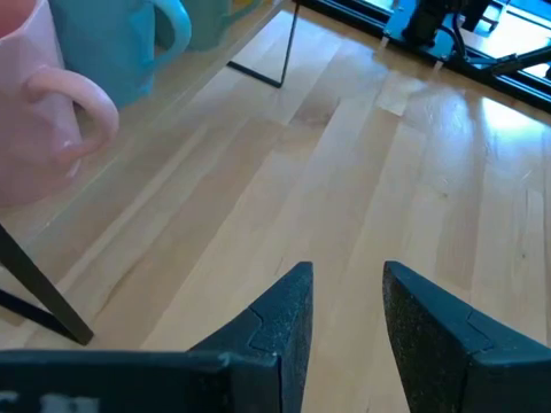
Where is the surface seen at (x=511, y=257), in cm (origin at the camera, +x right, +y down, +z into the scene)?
(29.7, 6.4, 43.7)

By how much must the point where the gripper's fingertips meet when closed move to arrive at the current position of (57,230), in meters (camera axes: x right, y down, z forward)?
(-0.146, -0.007, 0.118)

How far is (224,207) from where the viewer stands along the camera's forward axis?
41.8 centimetres

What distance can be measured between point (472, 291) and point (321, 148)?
0.838ft

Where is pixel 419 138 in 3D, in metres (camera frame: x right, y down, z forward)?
(0.216, -0.102, 0.538)

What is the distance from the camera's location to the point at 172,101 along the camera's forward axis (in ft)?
0.945

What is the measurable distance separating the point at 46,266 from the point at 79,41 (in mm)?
216

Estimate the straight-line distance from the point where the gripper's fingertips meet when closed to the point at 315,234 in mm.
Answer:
309

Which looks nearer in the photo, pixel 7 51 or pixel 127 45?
pixel 7 51

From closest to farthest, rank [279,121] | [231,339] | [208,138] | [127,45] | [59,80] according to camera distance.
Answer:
1. [231,339]
2. [59,80]
3. [127,45]
4. [208,138]
5. [279,121]

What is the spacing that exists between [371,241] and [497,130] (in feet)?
1.139

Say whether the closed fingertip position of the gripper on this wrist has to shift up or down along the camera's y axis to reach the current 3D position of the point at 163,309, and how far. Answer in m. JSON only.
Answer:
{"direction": "down", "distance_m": 0.073}

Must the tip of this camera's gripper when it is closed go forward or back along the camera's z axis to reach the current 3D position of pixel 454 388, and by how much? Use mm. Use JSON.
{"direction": "back", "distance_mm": 48}

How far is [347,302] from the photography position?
375 mm

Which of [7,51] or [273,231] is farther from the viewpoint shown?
[273,231]

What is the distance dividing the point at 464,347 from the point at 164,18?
0.265 m

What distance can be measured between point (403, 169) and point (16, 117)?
0.433 meters

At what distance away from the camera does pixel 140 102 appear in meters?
0.282

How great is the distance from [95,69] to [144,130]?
0.046 m

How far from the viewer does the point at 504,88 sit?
64.4cm

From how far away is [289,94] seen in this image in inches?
21.55

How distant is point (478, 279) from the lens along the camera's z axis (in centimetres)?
41.2

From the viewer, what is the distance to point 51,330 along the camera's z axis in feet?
1.063

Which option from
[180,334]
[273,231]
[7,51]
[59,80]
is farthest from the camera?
[273,231]

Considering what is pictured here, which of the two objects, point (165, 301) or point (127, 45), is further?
point (165, 301)

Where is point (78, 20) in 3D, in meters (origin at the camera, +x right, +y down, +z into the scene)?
(-0.110, -0.105, 0.221)

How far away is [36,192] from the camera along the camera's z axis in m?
0.216
